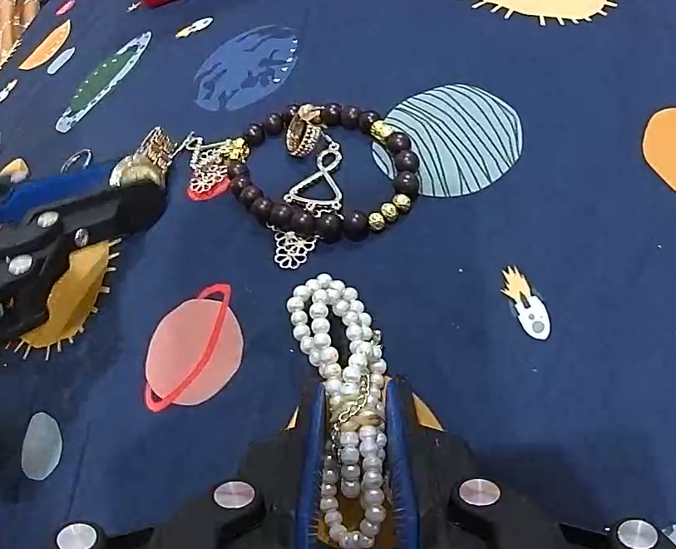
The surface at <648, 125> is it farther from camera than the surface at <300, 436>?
yes

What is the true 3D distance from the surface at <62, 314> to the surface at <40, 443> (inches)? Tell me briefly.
About 2.0 in, straight-line.

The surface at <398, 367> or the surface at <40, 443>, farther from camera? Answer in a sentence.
The surface at <40, 443> is more distant.

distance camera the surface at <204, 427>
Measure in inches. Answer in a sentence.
Its depth is about 5.5 in.

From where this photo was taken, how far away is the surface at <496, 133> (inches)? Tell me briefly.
About 6.1 in from the camera.

